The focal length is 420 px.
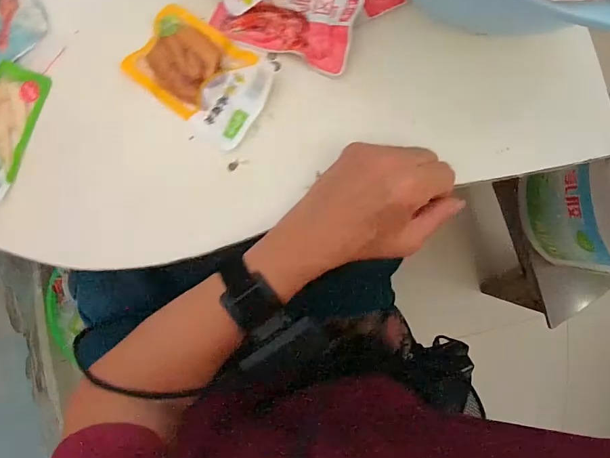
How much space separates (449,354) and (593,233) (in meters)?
0.236

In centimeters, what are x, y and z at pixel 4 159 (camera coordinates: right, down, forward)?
(-30.4, -5.6, 33.8)

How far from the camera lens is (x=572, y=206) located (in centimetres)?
46.6

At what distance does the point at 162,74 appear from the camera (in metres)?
0.333

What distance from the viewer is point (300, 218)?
1.026 ft

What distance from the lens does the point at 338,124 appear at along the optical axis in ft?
1.100

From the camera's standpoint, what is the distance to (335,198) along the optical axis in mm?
297

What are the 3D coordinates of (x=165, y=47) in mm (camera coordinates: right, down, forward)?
(-125, -158, 329)

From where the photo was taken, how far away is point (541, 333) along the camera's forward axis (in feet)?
3.202

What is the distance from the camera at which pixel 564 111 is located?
331 mm

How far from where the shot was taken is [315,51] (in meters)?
0.329

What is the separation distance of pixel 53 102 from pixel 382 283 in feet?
1.381

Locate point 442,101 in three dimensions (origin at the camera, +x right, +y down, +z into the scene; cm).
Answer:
(12.1, -10.7, 33.5)

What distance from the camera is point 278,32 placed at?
32.8cm

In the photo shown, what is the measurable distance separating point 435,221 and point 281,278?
4.90 inches
